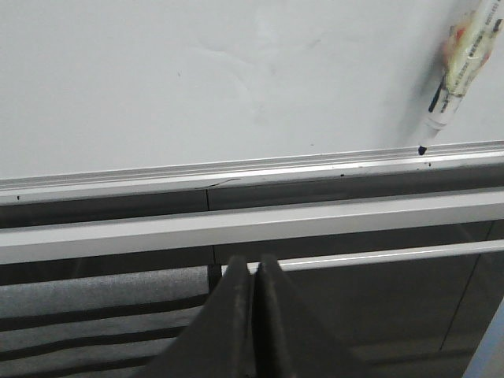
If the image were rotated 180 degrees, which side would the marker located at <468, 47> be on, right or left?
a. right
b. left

b

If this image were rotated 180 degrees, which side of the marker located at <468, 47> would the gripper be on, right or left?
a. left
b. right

b

